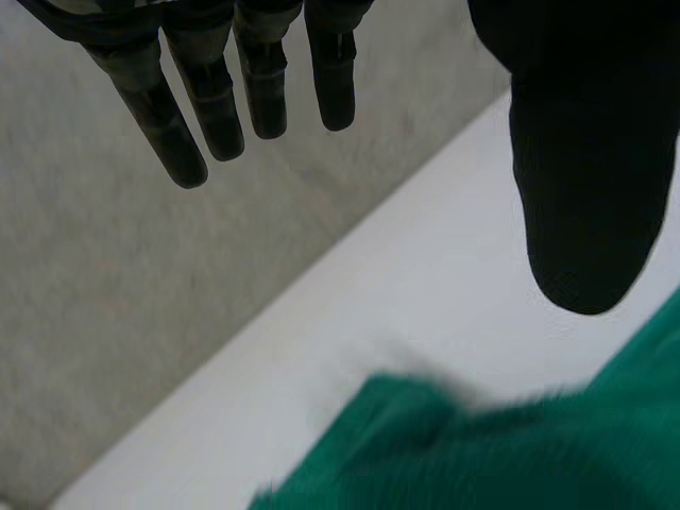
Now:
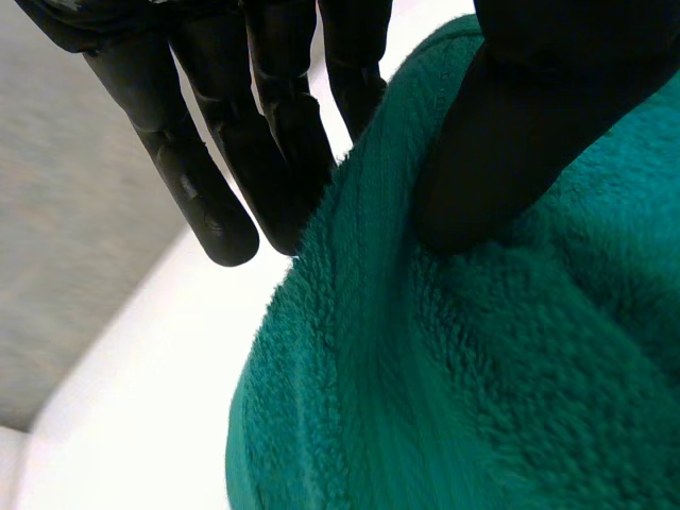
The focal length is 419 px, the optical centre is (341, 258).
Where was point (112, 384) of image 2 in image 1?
[130, 490]
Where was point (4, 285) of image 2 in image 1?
[60, 364]
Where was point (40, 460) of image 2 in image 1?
out of view
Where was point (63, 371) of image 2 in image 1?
[87, 460]
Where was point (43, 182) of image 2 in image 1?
[120, 274]
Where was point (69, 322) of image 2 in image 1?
[107, 410]
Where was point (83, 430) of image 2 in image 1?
out of view
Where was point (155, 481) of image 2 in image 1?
out of view
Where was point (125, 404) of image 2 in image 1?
out of view
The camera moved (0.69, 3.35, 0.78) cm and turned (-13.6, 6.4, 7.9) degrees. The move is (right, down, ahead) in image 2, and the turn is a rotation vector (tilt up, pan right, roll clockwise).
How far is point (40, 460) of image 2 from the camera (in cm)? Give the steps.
Same point in image 1: out of view, so can't triangulate
Depth by eye ≈ 46.8 cm
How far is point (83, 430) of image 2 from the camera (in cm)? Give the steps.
Same point in image 1: out of view, so can't triangulate
Depth by eye ≈ 43.2 cm
